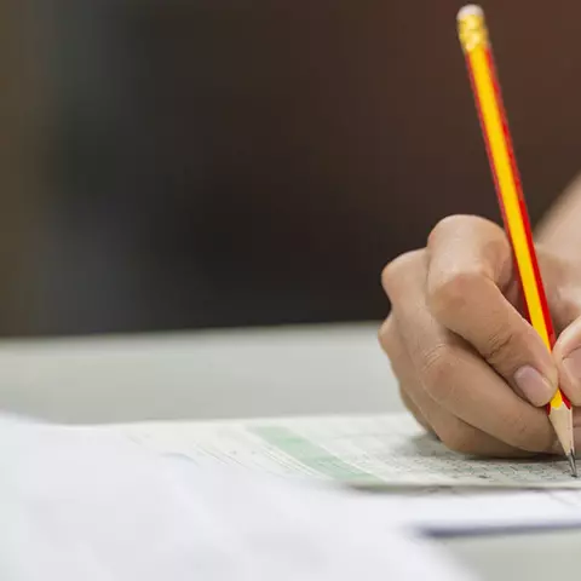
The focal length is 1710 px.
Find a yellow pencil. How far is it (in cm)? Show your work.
Location: (512, 201)
Edge pixels: (469, 9), (574, 473)
Span in pixels = sqrt((574 - 469)^2 + (473 - 9)^2) = 476 px
Physical span: about 17.3 cm
Depth = focal length * physical span / span in pixels = 1710 * 17.3 / 476 = 62.1 cm
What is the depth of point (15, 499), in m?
0.512
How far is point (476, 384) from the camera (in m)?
0.604
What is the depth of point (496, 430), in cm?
60.1
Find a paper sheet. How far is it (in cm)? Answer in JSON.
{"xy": [395, 453], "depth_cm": 62.4}
